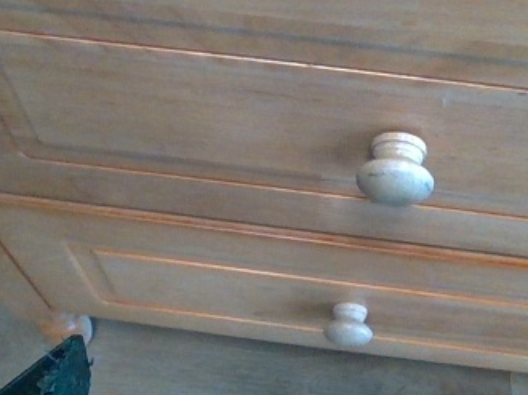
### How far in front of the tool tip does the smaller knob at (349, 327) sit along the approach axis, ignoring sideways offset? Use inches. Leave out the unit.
7.2

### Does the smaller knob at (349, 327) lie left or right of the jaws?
right

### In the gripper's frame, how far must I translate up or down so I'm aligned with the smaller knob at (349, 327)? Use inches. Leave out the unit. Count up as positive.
-5.9

